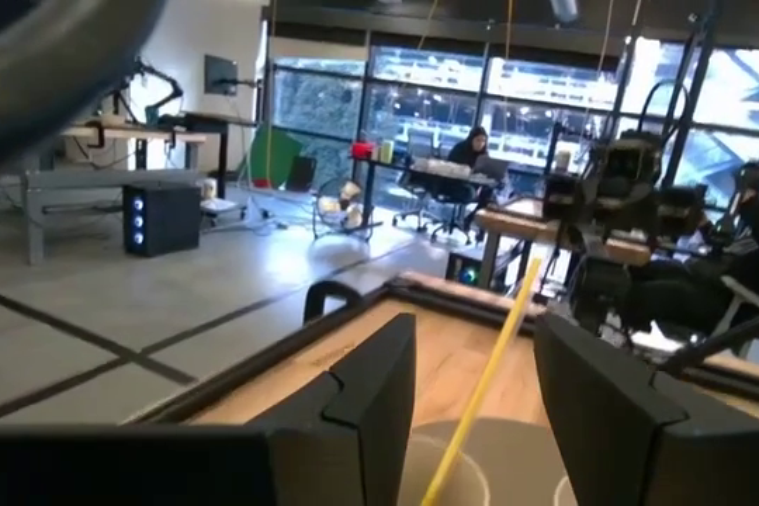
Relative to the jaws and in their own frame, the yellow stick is 0.8 cm left, 18.2 cm down and 13.5 cm forward.
